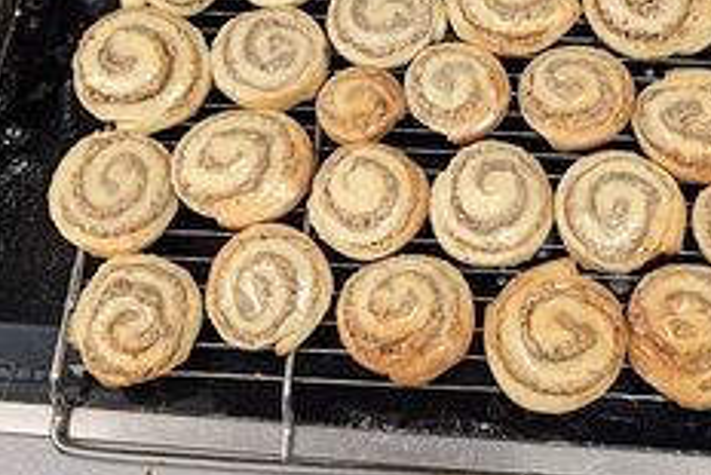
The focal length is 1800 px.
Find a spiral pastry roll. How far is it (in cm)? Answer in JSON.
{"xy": [556, 338], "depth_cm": 92.8}
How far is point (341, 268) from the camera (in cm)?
98.6
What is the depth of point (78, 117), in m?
1.040
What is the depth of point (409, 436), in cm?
92.6
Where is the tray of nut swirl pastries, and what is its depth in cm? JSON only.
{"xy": [439, 136], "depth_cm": 102.3}
